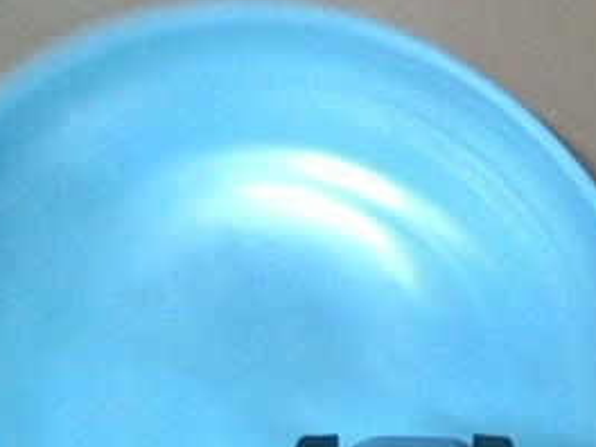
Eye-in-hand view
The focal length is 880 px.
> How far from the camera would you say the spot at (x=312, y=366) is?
Around 22.0 centimeters.
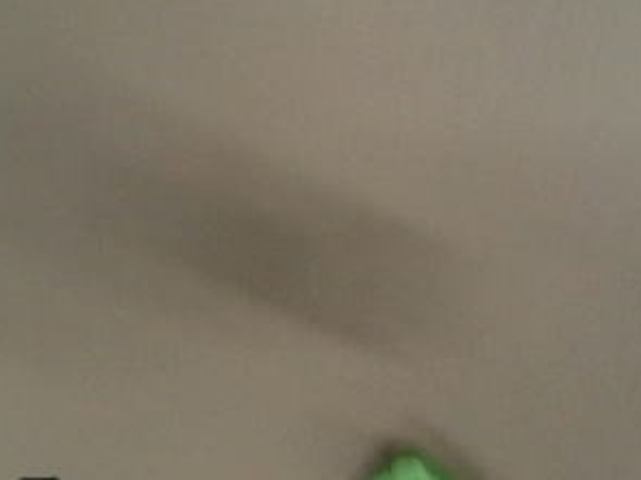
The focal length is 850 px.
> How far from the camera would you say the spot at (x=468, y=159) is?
Around 20.4 centimeters.
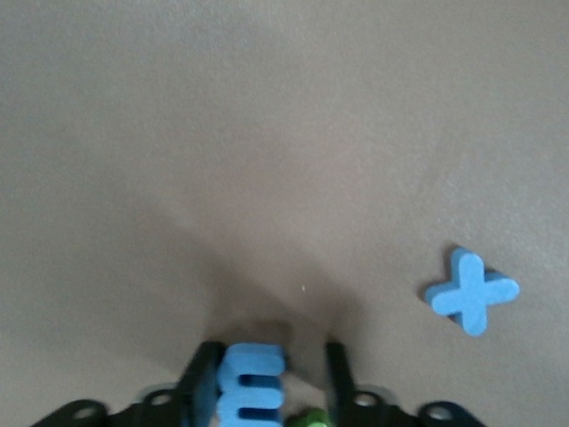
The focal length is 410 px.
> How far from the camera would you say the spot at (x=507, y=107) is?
Around 13.0 centimeters.
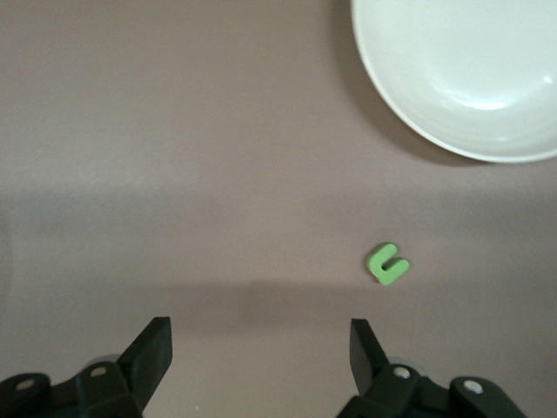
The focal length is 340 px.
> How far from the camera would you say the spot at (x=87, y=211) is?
Around 23.9 centimeters.
